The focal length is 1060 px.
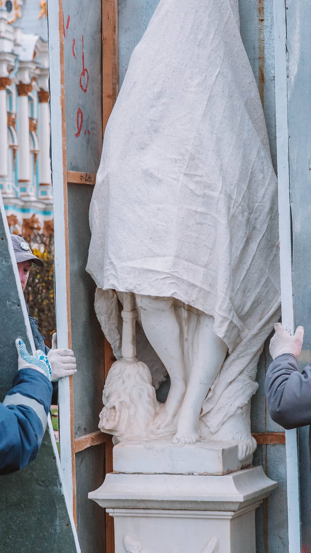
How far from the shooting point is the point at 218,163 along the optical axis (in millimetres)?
4021

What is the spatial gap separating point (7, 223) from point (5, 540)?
0.99m

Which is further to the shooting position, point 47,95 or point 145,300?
point 47,95

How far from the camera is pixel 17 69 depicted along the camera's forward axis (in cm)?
3651

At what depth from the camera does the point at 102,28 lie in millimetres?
4495

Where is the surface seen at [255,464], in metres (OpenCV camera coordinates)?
(0.41, 0.78, 4.37)

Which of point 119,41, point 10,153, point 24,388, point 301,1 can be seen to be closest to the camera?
point 24,388

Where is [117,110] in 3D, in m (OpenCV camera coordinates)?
(-0.15, -0.65, 4.16)

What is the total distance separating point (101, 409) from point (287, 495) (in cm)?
86

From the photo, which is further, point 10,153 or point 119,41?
point 10,153

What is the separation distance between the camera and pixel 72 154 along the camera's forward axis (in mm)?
4137

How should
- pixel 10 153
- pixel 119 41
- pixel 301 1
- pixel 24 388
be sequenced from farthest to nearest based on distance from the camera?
pixel 10 153, pixel 119 41, pixel 301 1, pixel 24 388

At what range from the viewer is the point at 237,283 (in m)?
4.05

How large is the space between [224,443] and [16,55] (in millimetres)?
33416

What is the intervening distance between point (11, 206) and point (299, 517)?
106 feet

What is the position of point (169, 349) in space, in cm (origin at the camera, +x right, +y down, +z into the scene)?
(5, 28, 407)

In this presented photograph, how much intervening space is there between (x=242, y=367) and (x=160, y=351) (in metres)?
0.34

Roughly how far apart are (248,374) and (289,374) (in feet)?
3.27

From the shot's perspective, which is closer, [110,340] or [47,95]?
[110,340]

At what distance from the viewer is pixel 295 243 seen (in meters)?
3.66

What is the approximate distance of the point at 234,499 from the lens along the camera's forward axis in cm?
381

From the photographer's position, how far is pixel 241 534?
13.2 feet

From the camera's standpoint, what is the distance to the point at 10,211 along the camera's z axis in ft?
111
